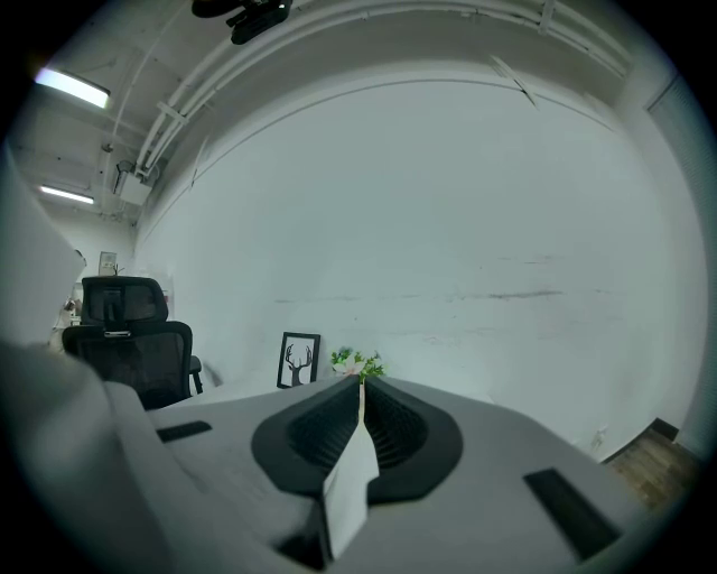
Operator: Quick one: depth of the spot at pixel (418, 249)? [centimetres] Answer in JSON.
Robot: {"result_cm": 48.8}
Operator: Give me the range from the camera to the spot at pixel (278, 201). [centimetres] Answer in JSON.
Robot: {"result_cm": 66.1}
Operator: Relative to the camera, is the spot at pixel (301, 160) farther off than the spot at pixel (341, 344)? Answer in JSON.
Robot: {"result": true}
Operator: Q: distance between the spot at pixel (278, 201) and the spot at pixel (301, 160)? [centimetres] Answer in JSON.
Robot: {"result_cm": 22.0}
